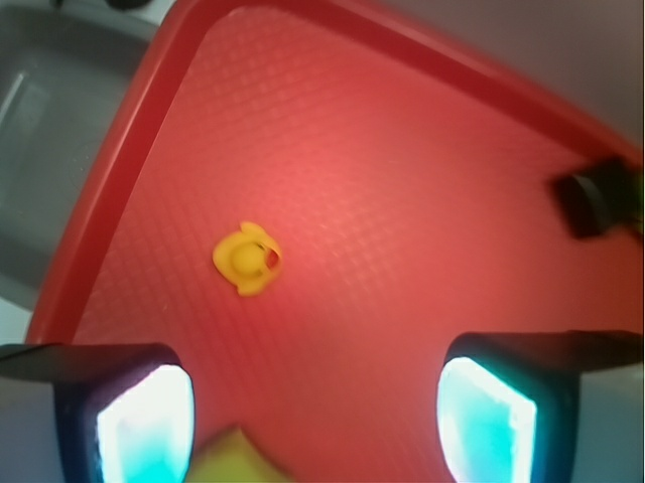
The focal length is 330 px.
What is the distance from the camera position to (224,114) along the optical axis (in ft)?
0.61

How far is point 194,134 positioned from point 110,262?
0.274 ft

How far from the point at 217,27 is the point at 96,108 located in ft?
0.29

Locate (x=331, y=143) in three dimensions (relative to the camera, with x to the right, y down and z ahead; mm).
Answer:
(14, -59, 191)

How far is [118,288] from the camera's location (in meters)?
0.18

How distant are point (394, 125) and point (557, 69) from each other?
13.1 cm

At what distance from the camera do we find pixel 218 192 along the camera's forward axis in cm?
18.3

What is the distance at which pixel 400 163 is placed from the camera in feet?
0.64

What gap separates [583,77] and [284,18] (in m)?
0.21

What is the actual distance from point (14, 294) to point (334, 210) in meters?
0.19

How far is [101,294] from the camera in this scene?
0.17 meters

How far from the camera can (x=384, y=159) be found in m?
0.20

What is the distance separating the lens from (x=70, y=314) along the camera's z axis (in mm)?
170

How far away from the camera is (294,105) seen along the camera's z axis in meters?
0.19

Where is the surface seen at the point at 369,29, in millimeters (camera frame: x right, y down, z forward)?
(37, -128, 189)

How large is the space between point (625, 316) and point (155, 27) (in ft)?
1.21

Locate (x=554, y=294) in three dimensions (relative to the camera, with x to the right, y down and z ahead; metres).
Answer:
(0.161, 0.031, 0.206)

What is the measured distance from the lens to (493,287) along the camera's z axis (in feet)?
0.66
